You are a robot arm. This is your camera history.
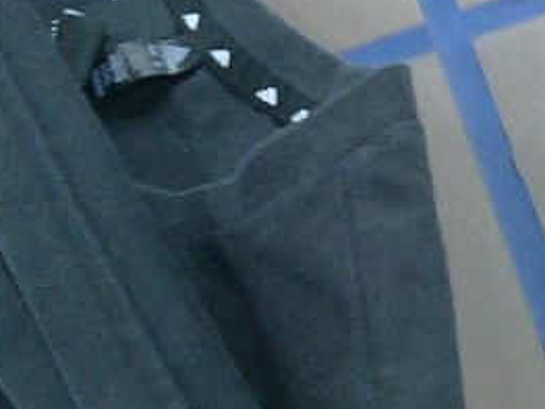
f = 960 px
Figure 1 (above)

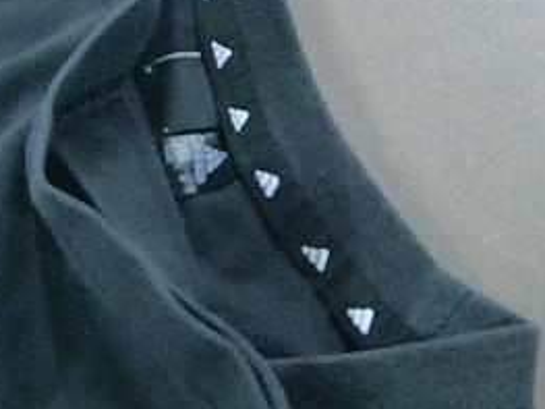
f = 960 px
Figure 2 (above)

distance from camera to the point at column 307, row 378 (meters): 0.177
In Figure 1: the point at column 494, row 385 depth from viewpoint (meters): 0.224
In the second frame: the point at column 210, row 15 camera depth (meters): 0.233
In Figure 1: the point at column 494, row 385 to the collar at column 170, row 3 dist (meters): 0.137
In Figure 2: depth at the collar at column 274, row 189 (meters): 0.205
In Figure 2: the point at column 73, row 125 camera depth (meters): 0.204
